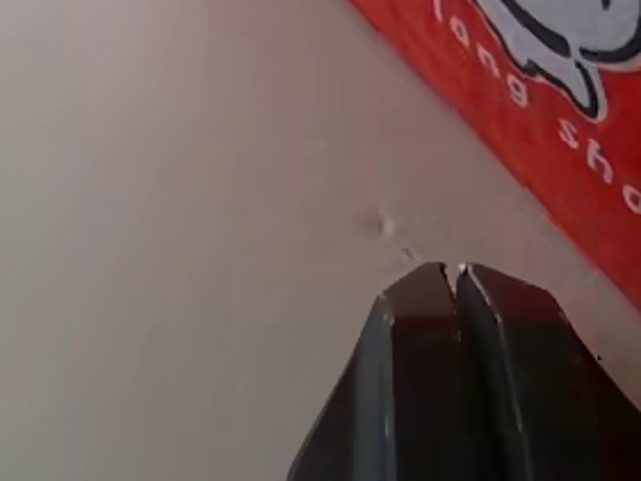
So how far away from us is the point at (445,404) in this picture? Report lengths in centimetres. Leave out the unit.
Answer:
7
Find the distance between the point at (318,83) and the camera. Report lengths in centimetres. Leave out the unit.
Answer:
14
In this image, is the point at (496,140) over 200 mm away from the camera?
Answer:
No
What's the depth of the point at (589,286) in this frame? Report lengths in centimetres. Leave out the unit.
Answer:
11
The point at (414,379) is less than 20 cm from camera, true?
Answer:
Yes
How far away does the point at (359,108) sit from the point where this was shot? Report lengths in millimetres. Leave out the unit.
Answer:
132
